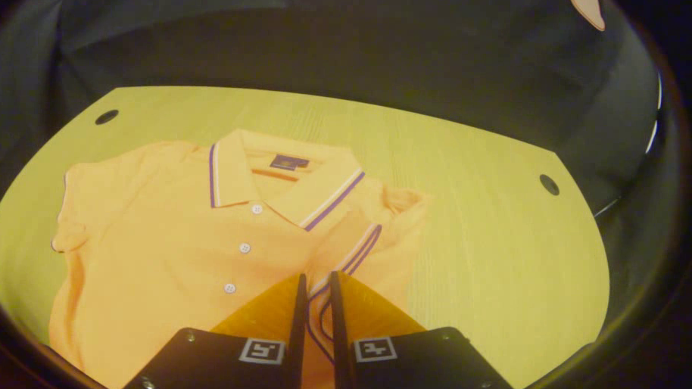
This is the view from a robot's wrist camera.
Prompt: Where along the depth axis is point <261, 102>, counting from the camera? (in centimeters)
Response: Depth: 34.7 centimeters.

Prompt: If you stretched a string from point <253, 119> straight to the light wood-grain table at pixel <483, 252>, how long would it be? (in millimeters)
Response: About 354 millimeters.

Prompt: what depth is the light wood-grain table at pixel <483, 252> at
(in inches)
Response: I'd say 8.9 inches.

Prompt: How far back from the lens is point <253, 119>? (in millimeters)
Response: It's roughly 313 millimeters from the lens.

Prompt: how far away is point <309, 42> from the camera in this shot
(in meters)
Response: It's 0.298 meters away.

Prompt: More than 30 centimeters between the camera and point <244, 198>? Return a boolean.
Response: false

